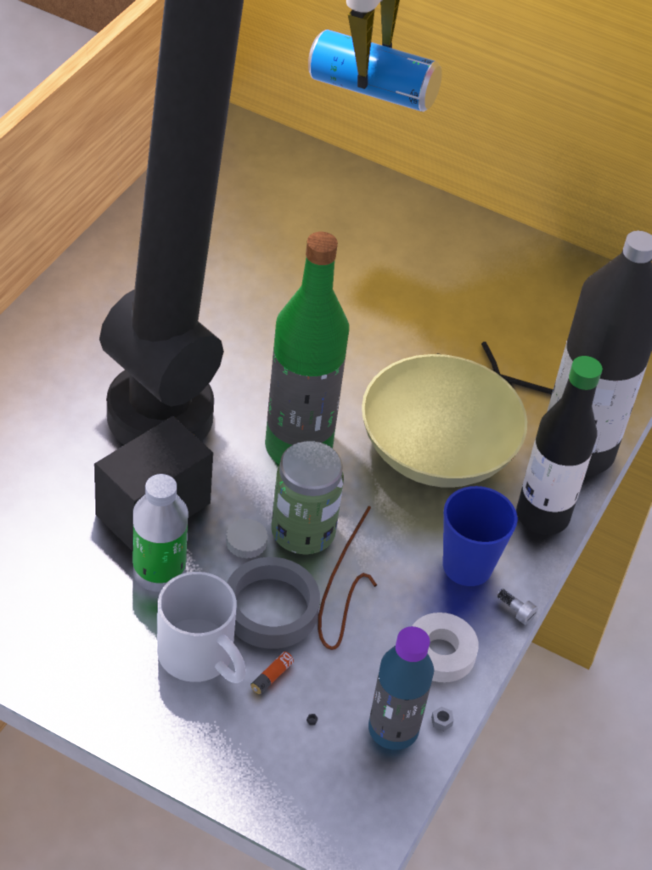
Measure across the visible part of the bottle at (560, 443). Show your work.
Actual size ≈ 6.0 cm
Opposite edges: (535, 436), (591, 453)
Apparent size = √((591 - 535)² + (453 - 436)²) = 59 px
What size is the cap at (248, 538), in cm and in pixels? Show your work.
Actual size ≈ 4.3 cm
Opposite edges: (226, 538), (266, 538)
Apparent size = 266 - 226 = 40 px
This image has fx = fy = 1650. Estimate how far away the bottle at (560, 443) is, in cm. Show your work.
Distance = focal length · actual size / apparent size = 1650 · 6.0 / 59 = 167.8 cm
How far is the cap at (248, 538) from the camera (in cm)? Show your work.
Distance = focal length · actual size / apparent size = 1650 · 4.3 / 40 = 177.4 cm
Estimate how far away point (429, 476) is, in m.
1.75
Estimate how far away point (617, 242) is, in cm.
206.4
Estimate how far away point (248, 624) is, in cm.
164.1
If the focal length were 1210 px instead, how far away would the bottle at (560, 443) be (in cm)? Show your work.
Distance = focal length · actual size / apparent size = 1210 · 6.0 / 59 = 123.1 cm
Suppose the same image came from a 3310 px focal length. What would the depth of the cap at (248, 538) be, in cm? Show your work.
Distance = focal length · actual size / apparent size = 3310 · 4.3 / 40 = 355.8 cm
